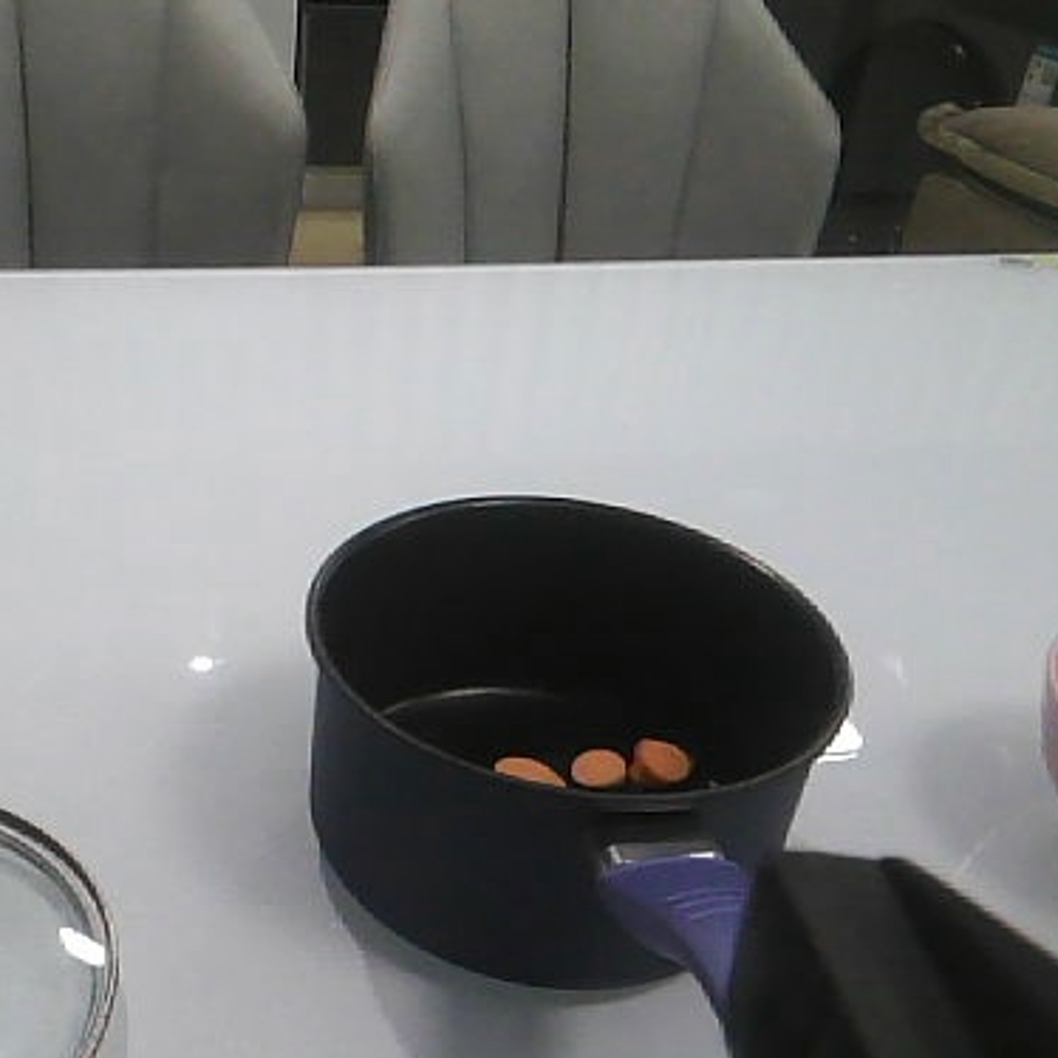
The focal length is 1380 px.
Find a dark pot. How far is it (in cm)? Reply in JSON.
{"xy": [479, 629], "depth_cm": 53.3}
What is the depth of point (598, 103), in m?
1.324
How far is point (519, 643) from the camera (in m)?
0.536
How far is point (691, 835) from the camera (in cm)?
37.2
